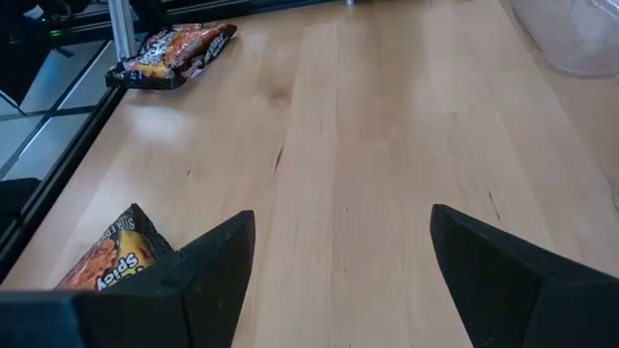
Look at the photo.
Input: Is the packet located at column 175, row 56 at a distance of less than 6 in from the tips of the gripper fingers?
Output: no
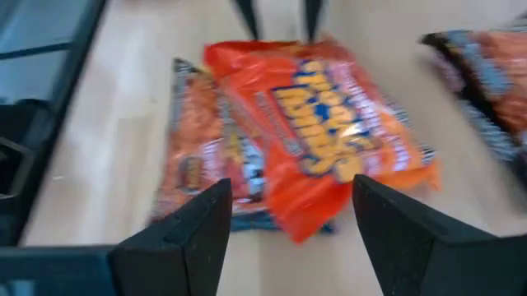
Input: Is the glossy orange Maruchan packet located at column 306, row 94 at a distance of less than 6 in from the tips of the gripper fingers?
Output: yes
